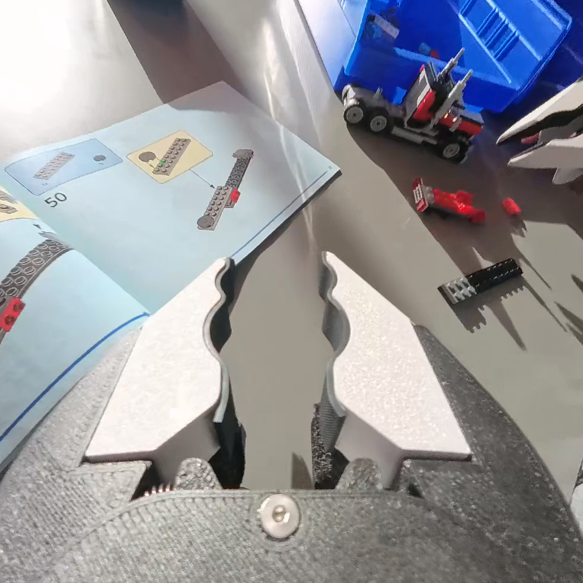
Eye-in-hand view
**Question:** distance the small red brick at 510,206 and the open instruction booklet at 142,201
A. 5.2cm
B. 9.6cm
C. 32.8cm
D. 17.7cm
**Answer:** C

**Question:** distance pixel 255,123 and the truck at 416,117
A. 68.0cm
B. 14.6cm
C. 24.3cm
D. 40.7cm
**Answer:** B

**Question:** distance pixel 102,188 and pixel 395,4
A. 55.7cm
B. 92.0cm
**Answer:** A

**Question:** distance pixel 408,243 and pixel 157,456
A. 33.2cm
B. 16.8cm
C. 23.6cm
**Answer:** C

